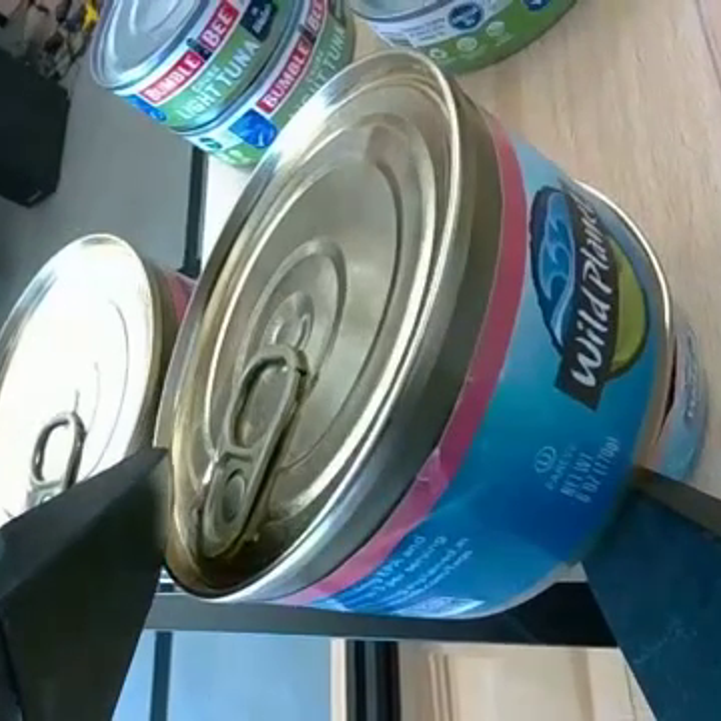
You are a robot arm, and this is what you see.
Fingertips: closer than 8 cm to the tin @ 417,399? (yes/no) Yes
